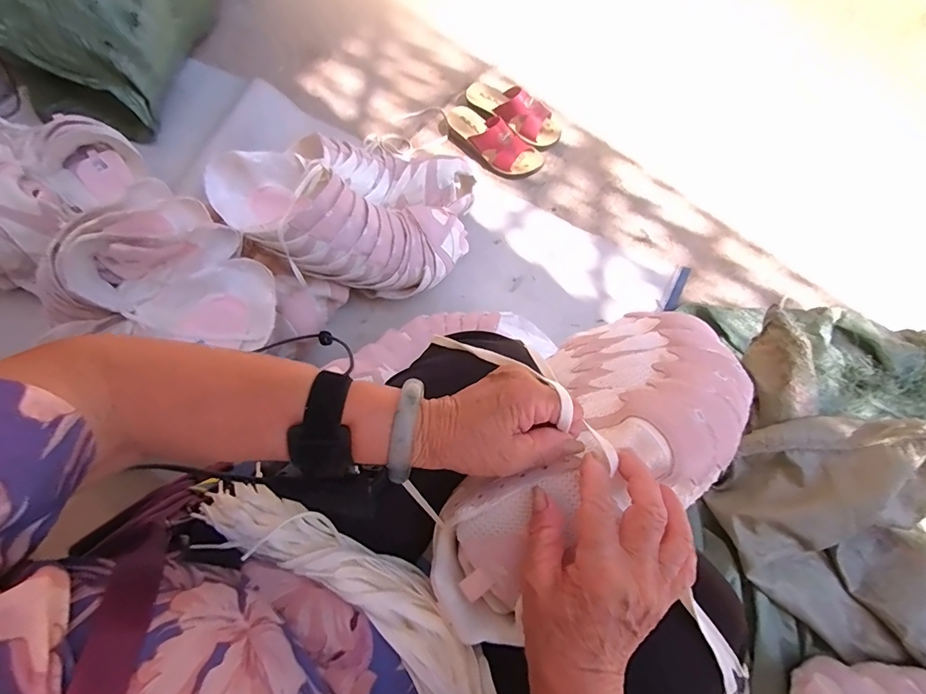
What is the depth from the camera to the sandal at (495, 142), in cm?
92.5
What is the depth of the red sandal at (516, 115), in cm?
94.9
